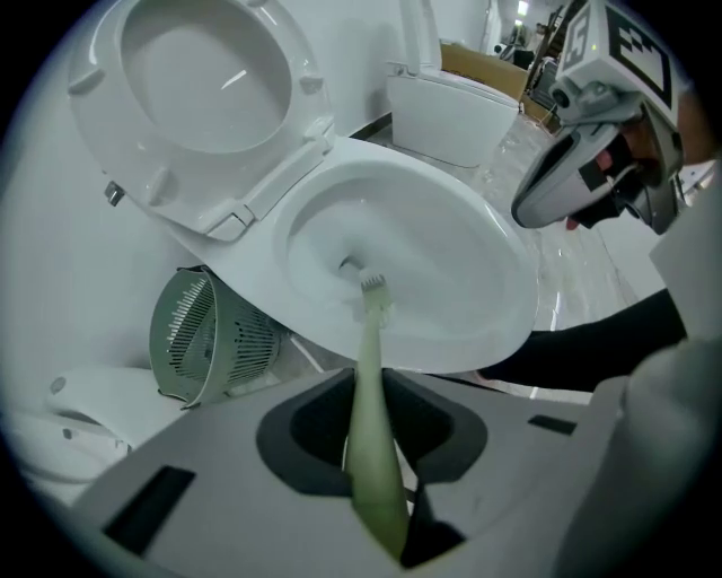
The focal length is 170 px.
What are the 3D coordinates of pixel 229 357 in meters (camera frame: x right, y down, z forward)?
(-0.300, 0.156, 0.307)

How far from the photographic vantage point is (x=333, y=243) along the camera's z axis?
427 mm

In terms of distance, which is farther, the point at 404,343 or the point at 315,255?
the point at 315,255

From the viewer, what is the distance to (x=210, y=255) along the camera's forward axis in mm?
231

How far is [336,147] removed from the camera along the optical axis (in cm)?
29.7

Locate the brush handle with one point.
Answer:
(371, 452)

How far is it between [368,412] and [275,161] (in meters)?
0.34

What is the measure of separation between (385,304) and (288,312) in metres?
0.15

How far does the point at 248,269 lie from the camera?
217mm

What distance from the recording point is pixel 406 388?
0.08m

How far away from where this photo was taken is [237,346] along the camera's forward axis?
33.6 cm

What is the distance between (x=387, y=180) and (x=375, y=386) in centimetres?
34.5

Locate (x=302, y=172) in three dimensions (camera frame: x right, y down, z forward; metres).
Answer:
(-0.109, -0.205, 0.261)

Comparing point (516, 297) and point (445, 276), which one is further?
point (445, 276)

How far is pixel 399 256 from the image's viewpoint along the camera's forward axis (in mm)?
405

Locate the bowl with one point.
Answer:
(450, 271)

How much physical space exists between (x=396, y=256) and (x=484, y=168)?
3.360 ft

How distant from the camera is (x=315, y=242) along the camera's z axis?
1.270 feet

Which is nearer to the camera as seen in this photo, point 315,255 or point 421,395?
point 421,395
